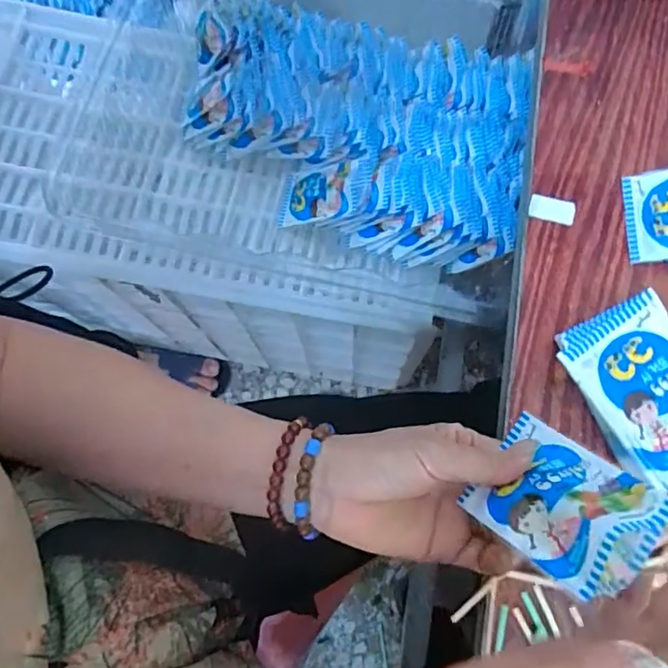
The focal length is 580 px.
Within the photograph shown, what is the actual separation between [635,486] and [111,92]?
689 millimetres

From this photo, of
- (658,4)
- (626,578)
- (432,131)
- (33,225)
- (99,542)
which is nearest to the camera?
(626,578)

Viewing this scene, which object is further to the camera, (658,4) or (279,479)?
(658,4)

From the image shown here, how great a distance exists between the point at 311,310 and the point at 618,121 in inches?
13.61

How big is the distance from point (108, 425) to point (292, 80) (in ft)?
1.424

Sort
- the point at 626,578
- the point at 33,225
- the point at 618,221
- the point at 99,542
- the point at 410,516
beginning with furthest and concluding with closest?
the point at 33,225 → the point at 618,221 → the point at 99,542 → the point at 410,516 → the point at 626,578

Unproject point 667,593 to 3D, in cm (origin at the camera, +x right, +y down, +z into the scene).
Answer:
(14.7, 11.5, 24.7)

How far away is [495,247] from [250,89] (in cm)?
30.7

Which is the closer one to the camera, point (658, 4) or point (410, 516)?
point (410, 516)

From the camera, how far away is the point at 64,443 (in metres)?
0.345

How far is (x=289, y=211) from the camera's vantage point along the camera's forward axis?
0.636m

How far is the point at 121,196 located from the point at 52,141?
108 mm

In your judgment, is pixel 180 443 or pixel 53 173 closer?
pixel 180 443

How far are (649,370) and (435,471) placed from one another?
0.524ft

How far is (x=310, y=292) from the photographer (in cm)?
63.3

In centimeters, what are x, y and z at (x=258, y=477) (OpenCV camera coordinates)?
(-4.1, 7.9, 32.9)

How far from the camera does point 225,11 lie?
0.629m

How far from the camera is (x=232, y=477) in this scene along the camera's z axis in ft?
1.094

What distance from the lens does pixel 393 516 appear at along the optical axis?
324 millimetres

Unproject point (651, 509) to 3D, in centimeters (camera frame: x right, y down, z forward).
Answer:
(13.9, 7.6, 24.5)

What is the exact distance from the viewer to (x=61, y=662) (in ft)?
1.077

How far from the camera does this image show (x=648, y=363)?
355 mm

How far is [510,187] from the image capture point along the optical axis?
1.818 ft
